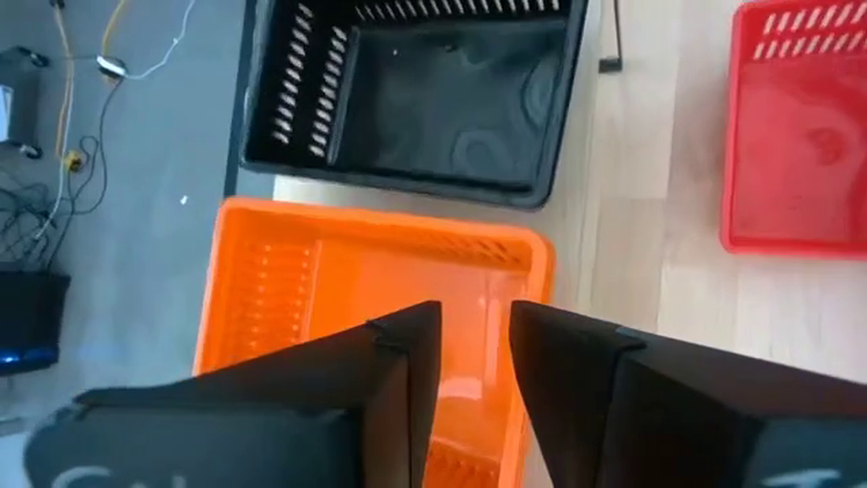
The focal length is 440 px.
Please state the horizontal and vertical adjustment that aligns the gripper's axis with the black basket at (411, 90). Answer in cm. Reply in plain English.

In the gripper's frame, pointing the fingers straight at the black basket at (411, 90) calls for a shift of 3.5 cm to the left and 5.4 cm up.

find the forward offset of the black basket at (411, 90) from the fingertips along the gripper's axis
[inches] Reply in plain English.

Counting only the direction the gripper points, the black basket at (411, 90) is ahead of the jaw tips by 12.8 in.

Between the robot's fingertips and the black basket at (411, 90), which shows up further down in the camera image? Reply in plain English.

In the camera image, the robot's fingertips appear further down.

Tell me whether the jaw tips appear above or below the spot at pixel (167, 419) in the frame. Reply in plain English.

The jaw tips appear above the spot at pixel (167, 419) in the frame.

